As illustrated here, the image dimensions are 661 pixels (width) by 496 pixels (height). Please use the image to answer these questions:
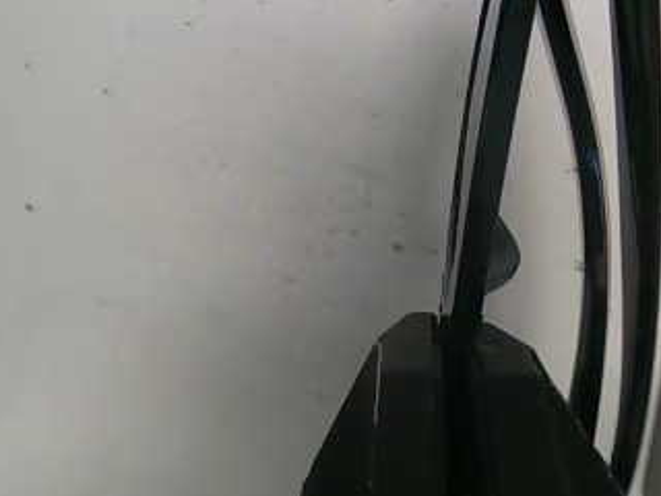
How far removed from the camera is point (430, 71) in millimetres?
172

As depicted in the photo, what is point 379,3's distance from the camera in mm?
167

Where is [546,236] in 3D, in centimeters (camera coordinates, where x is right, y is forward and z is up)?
(5.0, 18.7, 0.3)

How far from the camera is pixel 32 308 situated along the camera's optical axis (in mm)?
177

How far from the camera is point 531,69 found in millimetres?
176

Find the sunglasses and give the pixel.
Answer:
[536, 94]

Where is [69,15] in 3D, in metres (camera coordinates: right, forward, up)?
(-0.050, 0.160, 0.045)

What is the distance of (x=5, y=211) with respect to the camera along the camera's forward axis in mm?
170

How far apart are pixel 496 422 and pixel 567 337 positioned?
10.4 cm

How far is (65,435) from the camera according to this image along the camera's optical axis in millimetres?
187

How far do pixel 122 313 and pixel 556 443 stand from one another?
0.368ft

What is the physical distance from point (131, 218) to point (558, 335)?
0.103m

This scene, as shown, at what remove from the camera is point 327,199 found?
178mm

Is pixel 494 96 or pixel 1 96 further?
pixel 1 96

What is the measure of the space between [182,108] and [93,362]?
0.060m

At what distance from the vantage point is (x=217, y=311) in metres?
0.182

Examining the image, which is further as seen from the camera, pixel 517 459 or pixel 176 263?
pixel 176 263
